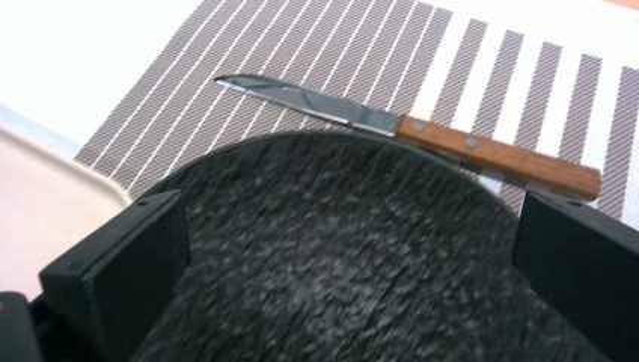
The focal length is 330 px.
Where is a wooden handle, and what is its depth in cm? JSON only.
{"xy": [573, 180], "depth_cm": 15.2}
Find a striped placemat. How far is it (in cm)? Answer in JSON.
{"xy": [398, 55], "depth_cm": 19.6}
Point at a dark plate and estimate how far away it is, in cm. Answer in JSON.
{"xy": [351, 239], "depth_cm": 14.4}
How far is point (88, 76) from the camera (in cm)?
19.4
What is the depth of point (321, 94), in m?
0.185
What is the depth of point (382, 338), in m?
0.132
